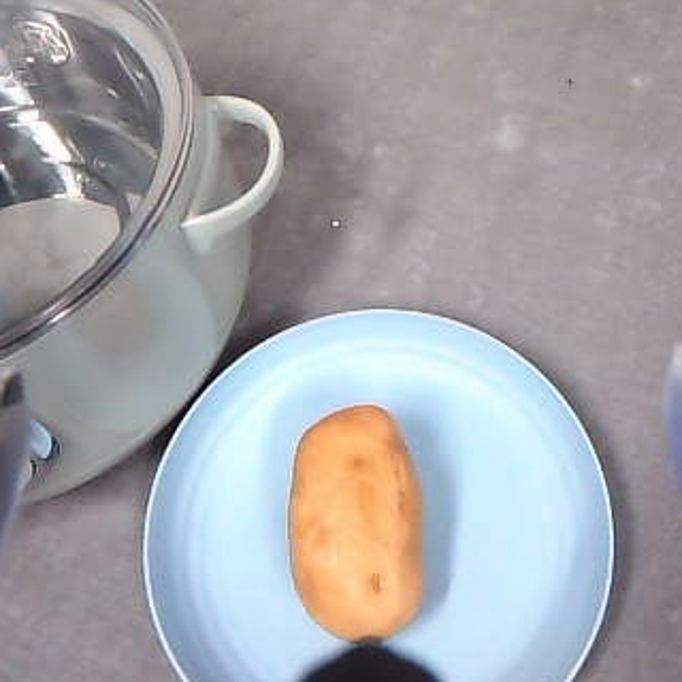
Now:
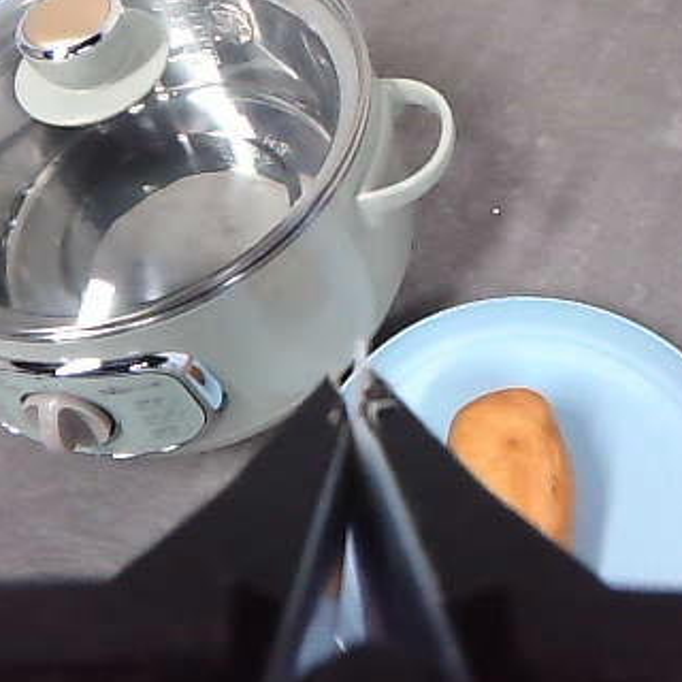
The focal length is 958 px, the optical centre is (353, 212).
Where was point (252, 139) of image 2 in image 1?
[76, 163]
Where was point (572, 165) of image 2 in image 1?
[407, 172]
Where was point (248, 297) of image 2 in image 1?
[76, 334]
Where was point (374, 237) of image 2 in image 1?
[206, 262]
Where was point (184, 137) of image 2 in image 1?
[1, 165]
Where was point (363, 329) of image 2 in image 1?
[203, 355]
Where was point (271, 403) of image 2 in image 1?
[107, 444]
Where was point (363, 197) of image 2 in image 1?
[189, 223]
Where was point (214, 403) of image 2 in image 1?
[42, 452]
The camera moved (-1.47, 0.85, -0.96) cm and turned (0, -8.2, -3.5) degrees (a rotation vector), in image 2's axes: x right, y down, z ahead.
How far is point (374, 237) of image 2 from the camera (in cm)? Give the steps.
Same point in image 1: (206, 262)
Lens distortion: small
Without the rotation = (206, 262) rotated by (0, 8.2, 3.5) degrees = (341, 257)
Disparity in x = 341 - 374 = -33 px
Pixels from centre = 341 - 353 = -12 px
Depth = (focal length × move right - pixels from centre × move ahead) / disparity = (958 × (-1.47) - (-12) × (-0.96)) / (-33) = (-1408.26 - 11.52) / (-33) = -1419.78 / (-33) = 43.0 cm
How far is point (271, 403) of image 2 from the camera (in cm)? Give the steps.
Same point in image 1: (107, 444)
Lens distortion: small
Without the rotation = (107, 444) rotated by (0, 8.2, 3.5) degrees = (236, 427)
Disparity in x = 236 - 271 = -35 px
Pixels from centre = 236 - 353 = -117 px
Depth = (focal length × move right - pixels from centre × move ahead) / disparity = (958 × (-1.47) - (-117) × (-0.96)) / (-35) = (-1408.26 - 112.32) / (-35) = -1520.58 / (-35) = 43.4 cm
